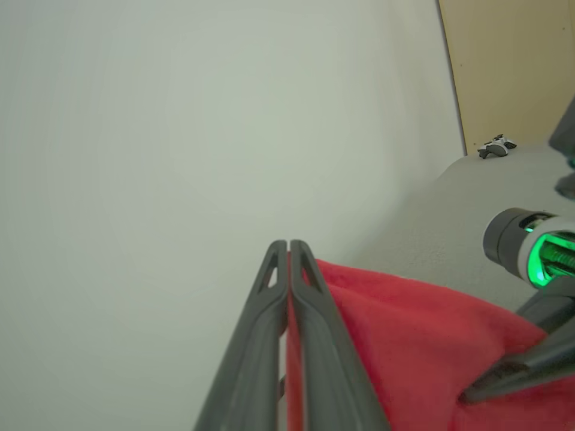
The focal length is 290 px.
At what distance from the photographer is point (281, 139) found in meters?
0.913

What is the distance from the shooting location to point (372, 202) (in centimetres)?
120.7

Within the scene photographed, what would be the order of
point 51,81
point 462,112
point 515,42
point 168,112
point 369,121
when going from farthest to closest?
point 462,112 > point 515,42 > point 369,121 > point 168,112 > point 51,81

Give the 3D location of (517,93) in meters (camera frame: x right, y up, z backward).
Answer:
(1.434, 0.763, -1.741)

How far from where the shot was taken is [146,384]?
63.4 cm

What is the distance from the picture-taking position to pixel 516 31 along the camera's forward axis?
5.359ft

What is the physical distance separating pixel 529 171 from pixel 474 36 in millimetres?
1426

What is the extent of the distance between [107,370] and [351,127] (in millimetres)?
1073

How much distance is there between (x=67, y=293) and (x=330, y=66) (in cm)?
105.2

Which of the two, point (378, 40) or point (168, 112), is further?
point (378, 40)

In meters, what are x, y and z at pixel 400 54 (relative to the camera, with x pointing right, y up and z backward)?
(0.555, 0.795, -1.420)

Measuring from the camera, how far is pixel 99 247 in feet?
1.968

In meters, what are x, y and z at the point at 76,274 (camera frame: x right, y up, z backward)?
(-0.421, -0.118, -0.571)

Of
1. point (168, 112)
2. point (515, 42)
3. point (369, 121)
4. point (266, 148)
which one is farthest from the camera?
point (515, 42)

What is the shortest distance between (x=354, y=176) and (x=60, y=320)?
3.226ft

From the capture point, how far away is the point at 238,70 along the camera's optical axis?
0.820m

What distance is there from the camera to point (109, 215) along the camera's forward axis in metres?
0.615

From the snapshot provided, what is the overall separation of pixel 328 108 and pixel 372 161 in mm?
308

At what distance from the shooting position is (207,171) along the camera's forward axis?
2.476 ft

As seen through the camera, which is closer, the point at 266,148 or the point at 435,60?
the point at 266,148

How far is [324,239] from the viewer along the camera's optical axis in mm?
1018

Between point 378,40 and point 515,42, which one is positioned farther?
point 515,42

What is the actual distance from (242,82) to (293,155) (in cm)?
26.0
